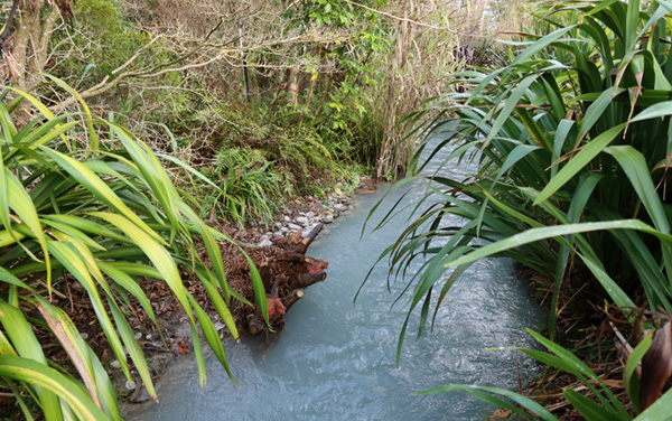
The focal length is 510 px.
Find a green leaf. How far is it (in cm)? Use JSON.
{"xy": [578, 162], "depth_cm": 209.1}
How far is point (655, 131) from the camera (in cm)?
241.4
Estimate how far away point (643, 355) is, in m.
1.569
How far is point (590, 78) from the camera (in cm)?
262.2
